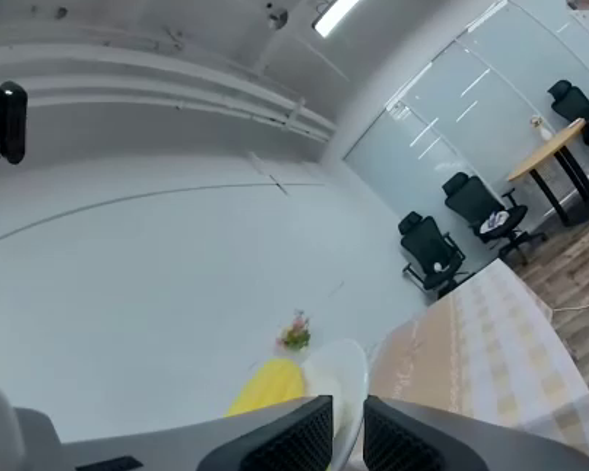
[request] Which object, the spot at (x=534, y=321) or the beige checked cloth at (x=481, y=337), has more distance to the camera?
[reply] The beige checked cloth at (x=481, y=337)
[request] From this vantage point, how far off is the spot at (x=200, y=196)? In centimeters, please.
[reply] 152.7cm
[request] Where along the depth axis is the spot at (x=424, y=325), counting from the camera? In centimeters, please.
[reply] 60.7cm
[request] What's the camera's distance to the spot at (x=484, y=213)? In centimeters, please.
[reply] 194.0cm
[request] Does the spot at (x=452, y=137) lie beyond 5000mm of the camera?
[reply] No
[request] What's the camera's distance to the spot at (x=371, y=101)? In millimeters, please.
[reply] 2809mm
